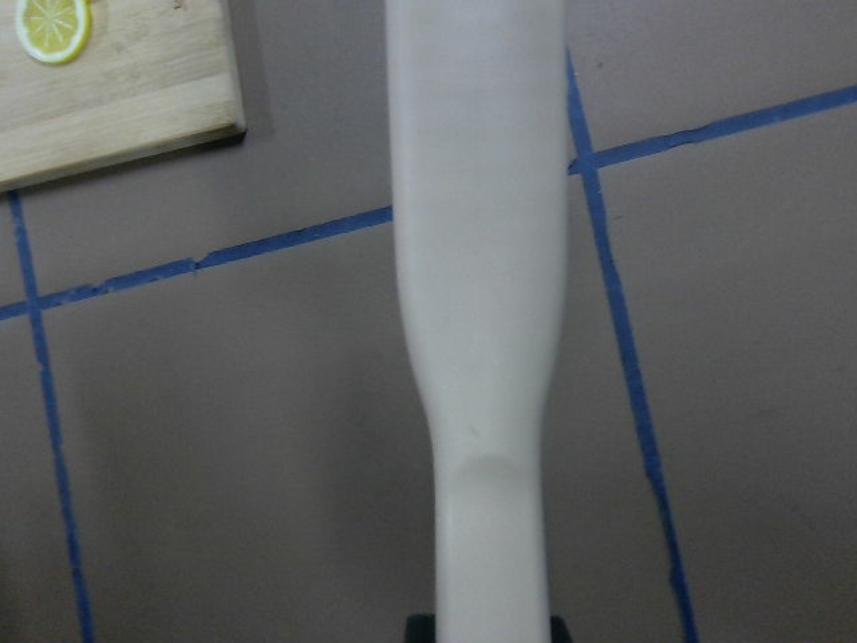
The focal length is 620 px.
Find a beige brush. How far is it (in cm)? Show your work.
Position in the image: (477, 307)
Opposite edges: (404, 323), (562, 319)
Apparent size = √((562 - 404)² + (323 - 319)²) = 158 px
Physical size ≈ 3.5 cm
Distance = focal length × physical size / apparent size = 620 × 3.5 / 158 = 13.7 cm
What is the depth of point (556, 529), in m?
0.39
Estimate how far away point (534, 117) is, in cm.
13.2
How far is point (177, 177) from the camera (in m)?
0.43
